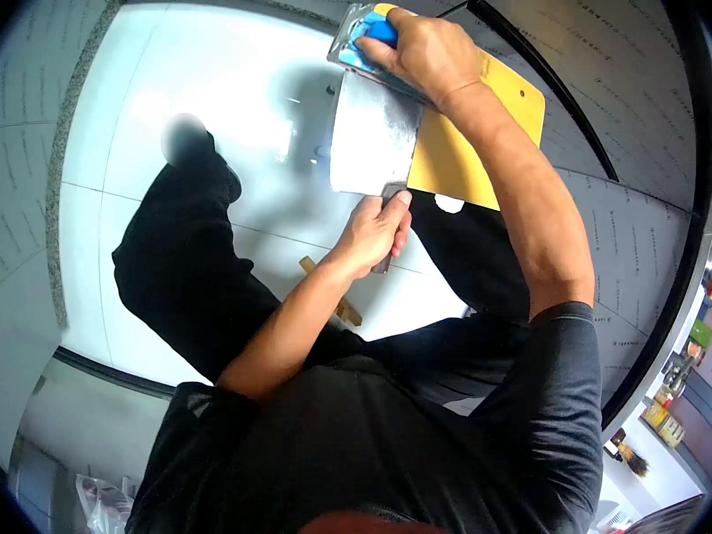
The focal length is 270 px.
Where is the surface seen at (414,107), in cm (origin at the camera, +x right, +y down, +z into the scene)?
(7.5, -20.6, 30.5)

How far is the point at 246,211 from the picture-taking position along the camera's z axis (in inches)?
27.75

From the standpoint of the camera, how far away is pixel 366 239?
0.311 meters

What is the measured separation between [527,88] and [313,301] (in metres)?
0.507

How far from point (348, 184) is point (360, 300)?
716mm

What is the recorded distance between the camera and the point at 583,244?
7.62 inches

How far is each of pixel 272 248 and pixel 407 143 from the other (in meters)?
0.563

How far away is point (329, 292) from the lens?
327 millimetres

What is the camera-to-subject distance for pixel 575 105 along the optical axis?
1.167 ft

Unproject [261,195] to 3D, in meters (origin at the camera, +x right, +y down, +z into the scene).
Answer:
(-0.258, -0.194, 0.695)

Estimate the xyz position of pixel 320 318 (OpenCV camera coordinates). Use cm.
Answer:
(-4.5, 6.5, 34.0)

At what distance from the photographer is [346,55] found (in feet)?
0.817

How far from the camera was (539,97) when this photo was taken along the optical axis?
35.1cm

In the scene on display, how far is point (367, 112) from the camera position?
29.3 cm

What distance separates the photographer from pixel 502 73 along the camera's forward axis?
1.039 feet
